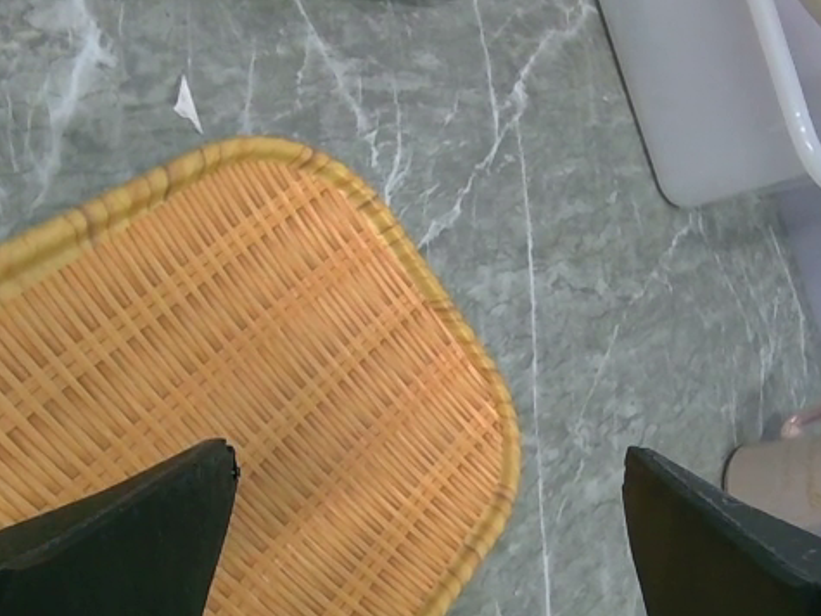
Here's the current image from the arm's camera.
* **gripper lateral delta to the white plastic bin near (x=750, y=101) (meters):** 0.202 to the right
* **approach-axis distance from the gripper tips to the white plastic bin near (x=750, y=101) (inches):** 13.9
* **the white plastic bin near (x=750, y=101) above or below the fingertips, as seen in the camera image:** above
